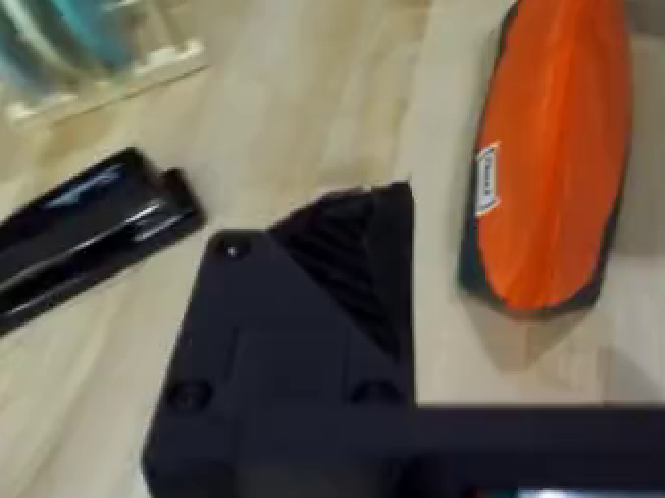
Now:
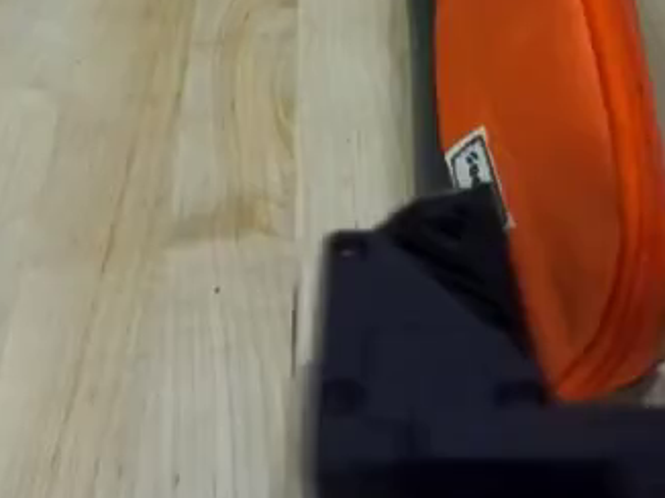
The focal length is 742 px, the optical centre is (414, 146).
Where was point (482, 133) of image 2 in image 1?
[496, 146]
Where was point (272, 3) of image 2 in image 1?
[408, 36]
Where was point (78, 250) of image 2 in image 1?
[271, 178]
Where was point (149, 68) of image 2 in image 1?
[325, 74]
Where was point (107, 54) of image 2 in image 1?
[302, 62]
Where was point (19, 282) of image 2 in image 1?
[239, 191]
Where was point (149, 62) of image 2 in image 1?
[326, 70]
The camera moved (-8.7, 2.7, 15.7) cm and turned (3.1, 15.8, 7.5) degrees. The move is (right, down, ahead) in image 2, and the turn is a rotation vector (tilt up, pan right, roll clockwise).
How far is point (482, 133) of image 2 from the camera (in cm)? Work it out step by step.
Match in image 1: (496, 146)
Lens distortion: small
Without the rotation = (496, 146) rotated by (-3.1, -15.8, -7.5) degrees = (292, 189)
Parallax in x = 292 - 482 = -190 px
Pixels from centre = 292 - 414 = -122 px
Depth = (focal length · move right - pixels from centre · move ahead) / parallax = (742 · (-8.7) - (-122) · 15.7) / (-190) = (-6455.4 - (-1915.4)) / (-190) = -4540 / (-190) = 23.9 cm
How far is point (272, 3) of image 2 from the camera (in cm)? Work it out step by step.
Match in image 1: (408, 36)
Lens distortion: small
Without the rotation = (408, 36) rotated by (-3.1, -15.8, -7.5) degrees = (186, 89)
Parallax in x = 186 - 272 = -86 px
Pixels from centre = 186 - 414 = -228 px
Depth = (focal length · move right - pixels from centre · move ahead) / parallax = (742 · (-8.7) - (-228) · 15.7) / (-86) = (-6455.4 - (-3579.6)) / (-86) = -2875.8 / (-86) = 33.4 cm
